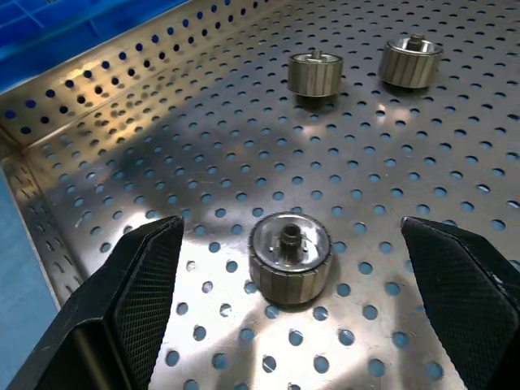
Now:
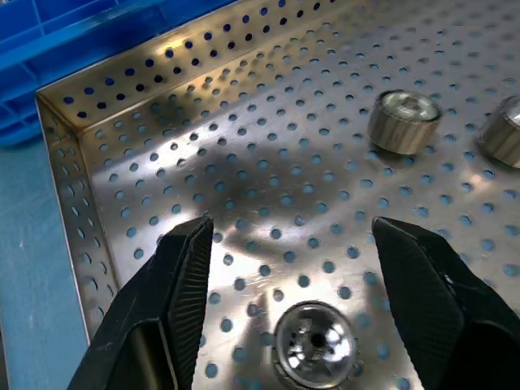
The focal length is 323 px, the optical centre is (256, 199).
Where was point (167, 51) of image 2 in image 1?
[104, 64]
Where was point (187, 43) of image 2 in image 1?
[121, 56]
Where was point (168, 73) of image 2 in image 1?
[107, 84]
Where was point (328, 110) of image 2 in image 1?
[255, 86]
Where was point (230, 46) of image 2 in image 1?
[161, 58]
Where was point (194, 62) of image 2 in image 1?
[130, 73]
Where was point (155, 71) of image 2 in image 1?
[94, 83]
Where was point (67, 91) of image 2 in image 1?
[9, 105]
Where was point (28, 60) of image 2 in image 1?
out of view
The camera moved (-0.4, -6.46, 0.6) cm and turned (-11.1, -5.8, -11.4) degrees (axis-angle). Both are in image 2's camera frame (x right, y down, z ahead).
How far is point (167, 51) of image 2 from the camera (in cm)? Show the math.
Same point in image 1: (104, 64)
Lens distortion: small
With the camera's turn undone = (104, 64) rotated by (11.1, 5.8, 11.4) degrees = (165, -37)
Disparity in y = -37 - 51 = -88 px
Pixels from centre = -37 - 199 = -236 px
Depth = (focal length * move down - pixels from centre * move ahead) / disparity = (323 * (-6.46) - (-236) * 0.6) / (-88) = (-2086.58 - (-141.6)) / (-88) = -1944.98 / (-88) = 22.1 cm
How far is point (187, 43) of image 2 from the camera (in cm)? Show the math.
Same point in image 1: (121, 56)
Lens distortion: small
With the camera's turn undone = (121, 56) rotated by (11.1, 5.8, 11.4) degrees = (184, -44)
Disparity in y = -44 - 43 = -87 px
Pixels from centre = -44 - 199 = -243 px
Depth = (focal length * move down - pixels from centre * move ahead) / disparity = (323 * (-6.46) - (-243) * 0.6) / (-87) = (-2086.58 - (-145.8)) / (-87) = -1940.78 / (-87) = 22.3 cm
